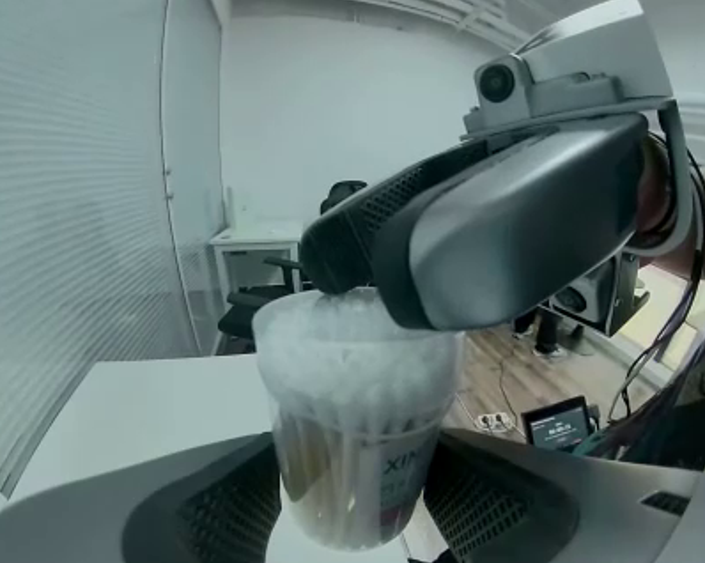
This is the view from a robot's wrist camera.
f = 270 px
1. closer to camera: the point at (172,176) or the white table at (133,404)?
white table at (133,404)
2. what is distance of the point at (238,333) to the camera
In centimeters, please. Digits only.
119.6
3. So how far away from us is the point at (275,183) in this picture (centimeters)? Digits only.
212.4
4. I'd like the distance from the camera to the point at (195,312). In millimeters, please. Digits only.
1287
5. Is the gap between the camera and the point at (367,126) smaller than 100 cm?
No
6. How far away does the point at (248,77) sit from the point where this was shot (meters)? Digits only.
1.795
